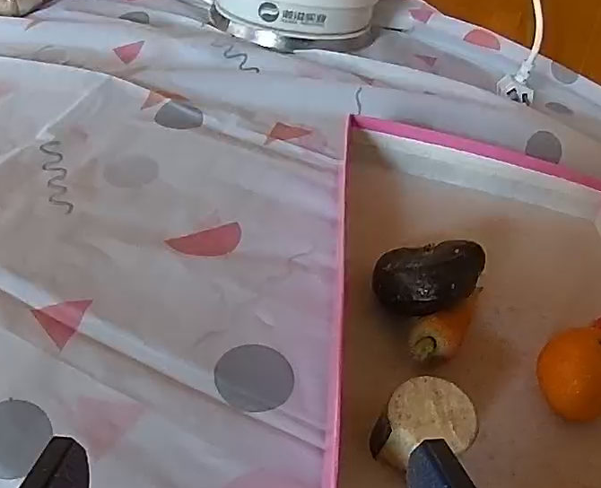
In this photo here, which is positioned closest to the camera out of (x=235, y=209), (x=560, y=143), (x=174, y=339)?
(x=174, y=339)

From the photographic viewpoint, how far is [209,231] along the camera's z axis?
0.265m

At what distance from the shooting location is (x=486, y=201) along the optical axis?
0.327m

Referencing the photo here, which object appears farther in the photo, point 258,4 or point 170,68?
point 258,4

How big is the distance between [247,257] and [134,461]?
0.114 m

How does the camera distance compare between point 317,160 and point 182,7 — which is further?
point 182,7

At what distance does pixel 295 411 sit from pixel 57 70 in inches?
12.01

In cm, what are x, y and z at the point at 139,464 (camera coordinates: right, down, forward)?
(-5.4, 7.4, 17.0)

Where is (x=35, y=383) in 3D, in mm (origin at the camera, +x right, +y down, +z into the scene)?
(-99, 51, 184)

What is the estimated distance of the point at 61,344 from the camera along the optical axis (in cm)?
19.9

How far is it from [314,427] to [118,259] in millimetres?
116

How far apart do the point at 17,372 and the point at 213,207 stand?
132mm

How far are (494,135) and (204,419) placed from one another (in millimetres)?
299

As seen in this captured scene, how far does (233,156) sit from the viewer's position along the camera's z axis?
1.044 feet

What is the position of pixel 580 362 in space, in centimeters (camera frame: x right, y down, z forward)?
(11.6, 4.6, 20.2)

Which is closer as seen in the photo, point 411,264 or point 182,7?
point 411,264

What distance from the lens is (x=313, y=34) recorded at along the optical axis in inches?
17.78

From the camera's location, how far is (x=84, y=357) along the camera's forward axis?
19.7cm

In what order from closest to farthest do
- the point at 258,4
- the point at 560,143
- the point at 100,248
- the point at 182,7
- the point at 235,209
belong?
1. the point at 100,248
2. the point at 235,209
3. the point at 560,143
4. the point at 258,4
5. the point at 182,7

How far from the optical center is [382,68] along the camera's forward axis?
0.421m

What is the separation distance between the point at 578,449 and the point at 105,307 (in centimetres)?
21.1

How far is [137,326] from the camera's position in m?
0.213

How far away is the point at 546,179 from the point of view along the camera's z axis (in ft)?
1.081
